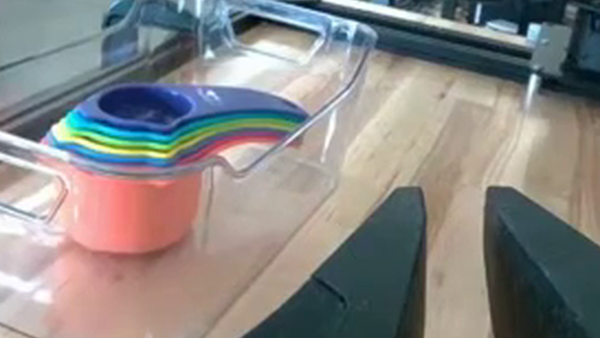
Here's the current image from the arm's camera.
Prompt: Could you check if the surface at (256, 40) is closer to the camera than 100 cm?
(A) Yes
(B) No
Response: A

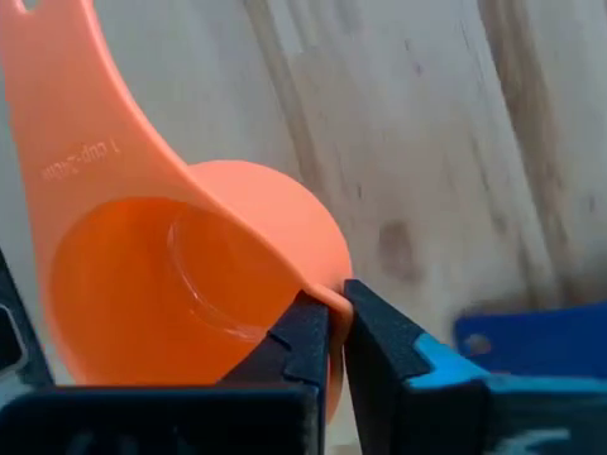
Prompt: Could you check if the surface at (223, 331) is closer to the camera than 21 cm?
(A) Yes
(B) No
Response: A

